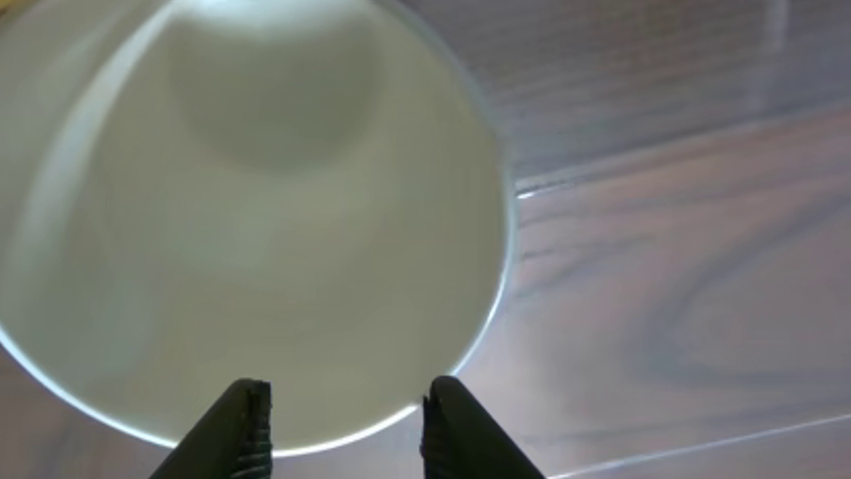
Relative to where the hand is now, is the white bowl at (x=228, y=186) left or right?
left
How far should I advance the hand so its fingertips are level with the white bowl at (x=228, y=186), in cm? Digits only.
8.0
